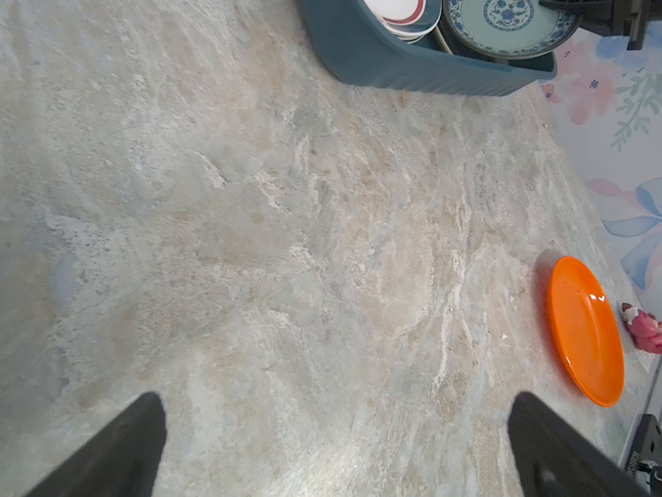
Would you say the orange plate @ <583, 322> is less than 30 centimeters from the gripper's fingertips? True or false?
=> false
How far should the hand move laterally to line up with the dark teal plastic bin @ <368, 58>?
=> right by 2.0 centimeters
Along the tool's pointing axis, how far past the tip is the dark teal plastic bin @ <368, 58>?
=> 22.8 centimeters
